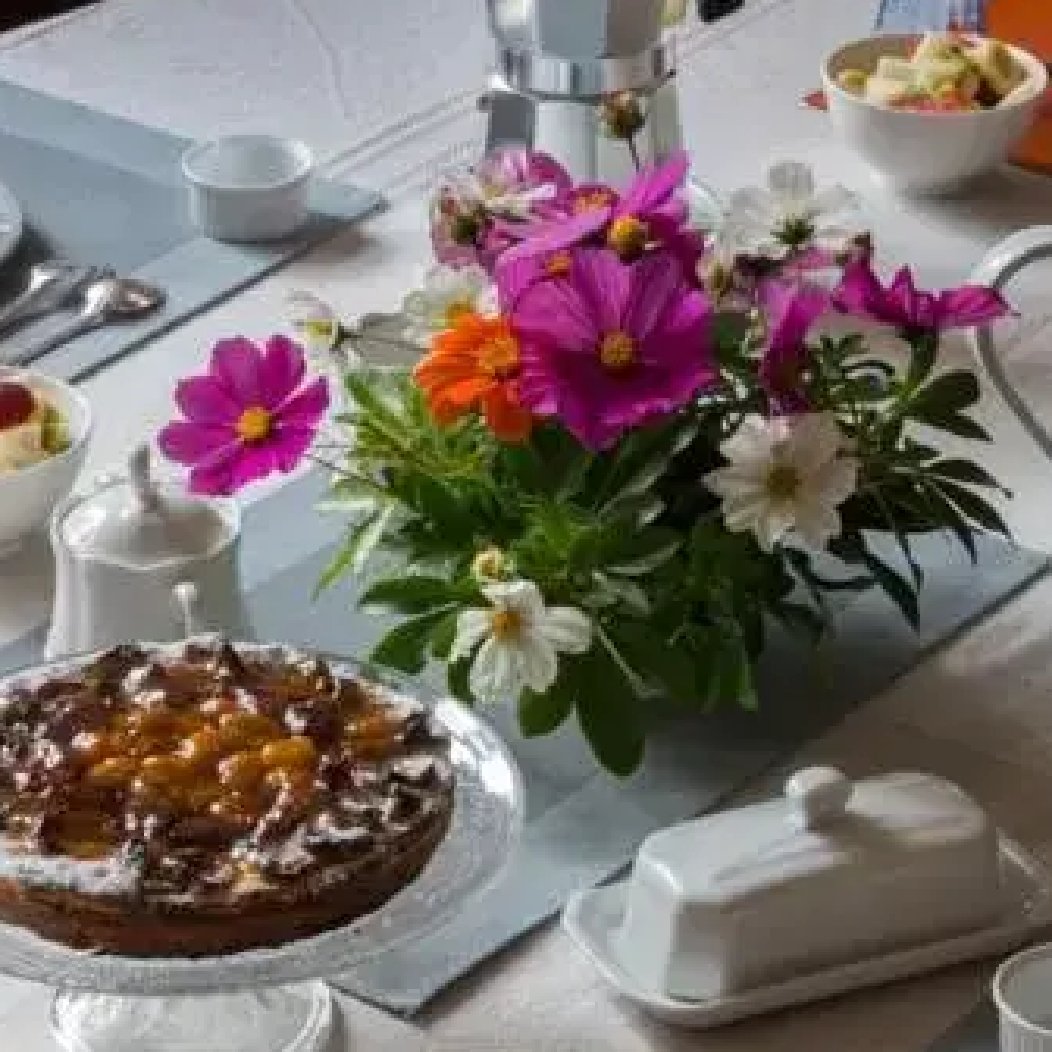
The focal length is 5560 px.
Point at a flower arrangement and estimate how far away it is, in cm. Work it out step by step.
Position in the image: (618, 439)
Endpoints: (173, 458), (975, 421)
Size in pixels = sqrt((975 - 173)**2 + (458 - 421)**2) = 803 px
Actual size ~ 37.4 cm
Depth = focal length * actual size / size in pixels = 5560 * 37.4 / 803 = 259.0 cm
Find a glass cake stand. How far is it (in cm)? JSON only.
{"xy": [189, 997], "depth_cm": 242.0}
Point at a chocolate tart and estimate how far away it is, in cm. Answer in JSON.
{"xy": [183, 796], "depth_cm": 239.8}
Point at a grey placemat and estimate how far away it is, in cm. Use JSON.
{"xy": [562, 762], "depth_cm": 265.6}
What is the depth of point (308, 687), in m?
2.47
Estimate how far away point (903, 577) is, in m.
2.74
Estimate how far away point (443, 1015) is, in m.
2.48
